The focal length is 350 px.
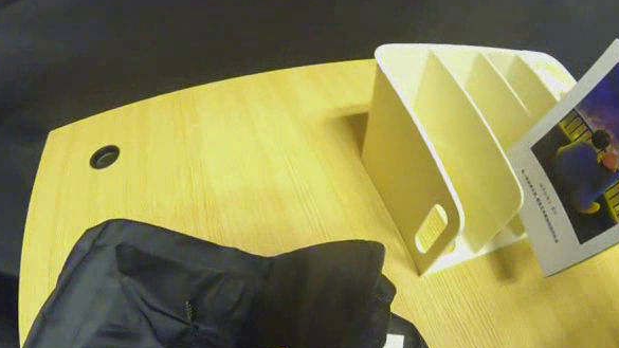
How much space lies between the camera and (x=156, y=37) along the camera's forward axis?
490 mm

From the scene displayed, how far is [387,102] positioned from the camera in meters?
0.386

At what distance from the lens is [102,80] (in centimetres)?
52.4

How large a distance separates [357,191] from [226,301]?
251 mm

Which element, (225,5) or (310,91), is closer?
(225,5)

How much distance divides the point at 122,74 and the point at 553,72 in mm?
751

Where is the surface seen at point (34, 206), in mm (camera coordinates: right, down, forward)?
(-488, 43, 456)

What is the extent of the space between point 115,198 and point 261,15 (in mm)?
416

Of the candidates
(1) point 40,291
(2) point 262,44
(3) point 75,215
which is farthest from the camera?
(2) point 262,44

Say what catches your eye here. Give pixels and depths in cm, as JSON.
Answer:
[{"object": "wooden bench", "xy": [251, 145], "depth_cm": 53.4}, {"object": "bookshelf", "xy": [451, 156], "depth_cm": 42.0}]

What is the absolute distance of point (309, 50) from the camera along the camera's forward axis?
629mm

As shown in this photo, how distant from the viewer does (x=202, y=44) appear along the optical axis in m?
0.542

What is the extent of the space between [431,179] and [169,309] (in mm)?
309

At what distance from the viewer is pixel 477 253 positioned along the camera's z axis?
1.333 feet

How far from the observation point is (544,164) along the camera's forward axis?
299mm

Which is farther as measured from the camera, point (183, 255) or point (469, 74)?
point (469, 74)

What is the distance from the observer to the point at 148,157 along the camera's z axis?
0.521 metres

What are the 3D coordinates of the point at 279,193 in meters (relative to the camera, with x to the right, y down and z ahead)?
(-0.041, 0.030, 0.471)
